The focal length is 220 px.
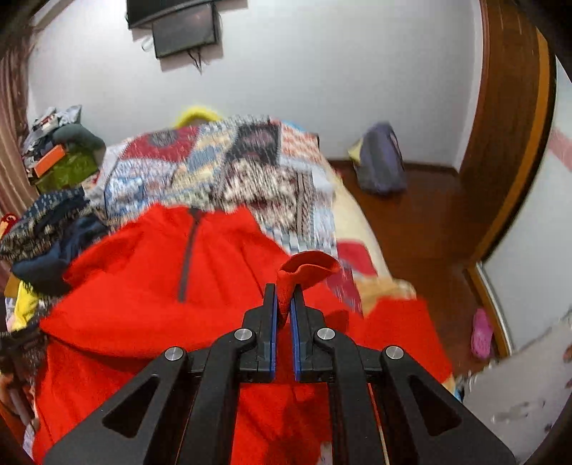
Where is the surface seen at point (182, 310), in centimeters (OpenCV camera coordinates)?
(-12.7, 9.6, 25.7)

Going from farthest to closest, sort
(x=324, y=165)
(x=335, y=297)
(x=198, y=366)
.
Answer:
(x=324, y=165)
(x=335, y=297)
(x=198, y=366)

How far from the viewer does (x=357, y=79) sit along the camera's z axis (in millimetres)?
1061

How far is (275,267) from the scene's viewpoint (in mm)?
323

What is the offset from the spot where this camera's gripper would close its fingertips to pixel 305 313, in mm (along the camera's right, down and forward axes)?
(10, -3, -38)

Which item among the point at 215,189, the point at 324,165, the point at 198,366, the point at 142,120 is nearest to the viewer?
the point at 198,366

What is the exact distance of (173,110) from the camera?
1165mm

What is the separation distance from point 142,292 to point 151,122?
4.746ft

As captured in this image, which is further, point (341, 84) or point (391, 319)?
point (341, 84)

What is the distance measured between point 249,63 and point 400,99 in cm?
102.0

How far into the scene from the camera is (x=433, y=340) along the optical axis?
0.243 m

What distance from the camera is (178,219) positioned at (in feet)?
1.177

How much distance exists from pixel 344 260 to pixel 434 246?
3.011 ft

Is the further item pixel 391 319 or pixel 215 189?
pixel 215 189

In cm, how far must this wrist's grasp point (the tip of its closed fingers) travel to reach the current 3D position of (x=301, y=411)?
14.6

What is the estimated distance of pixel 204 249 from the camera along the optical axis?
32.3cm

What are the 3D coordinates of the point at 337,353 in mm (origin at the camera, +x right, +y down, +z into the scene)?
(20, 39, 65)

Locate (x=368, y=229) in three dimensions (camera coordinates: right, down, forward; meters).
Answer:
(0.212, -0.018, 0.494)

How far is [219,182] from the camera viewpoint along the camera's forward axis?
19.11 inches

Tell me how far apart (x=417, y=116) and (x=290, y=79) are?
0.953m

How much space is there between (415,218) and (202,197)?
1.180m

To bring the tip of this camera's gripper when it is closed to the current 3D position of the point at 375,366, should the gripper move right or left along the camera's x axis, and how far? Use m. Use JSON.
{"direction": "right", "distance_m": 0.032}

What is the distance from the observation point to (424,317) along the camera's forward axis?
0.275m

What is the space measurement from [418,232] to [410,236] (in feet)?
0.248

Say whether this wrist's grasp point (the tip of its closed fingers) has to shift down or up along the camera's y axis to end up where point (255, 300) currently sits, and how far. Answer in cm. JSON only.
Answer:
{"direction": "down", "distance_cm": 4.6}

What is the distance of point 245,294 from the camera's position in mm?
281

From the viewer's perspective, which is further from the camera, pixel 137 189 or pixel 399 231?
pixel 399 231
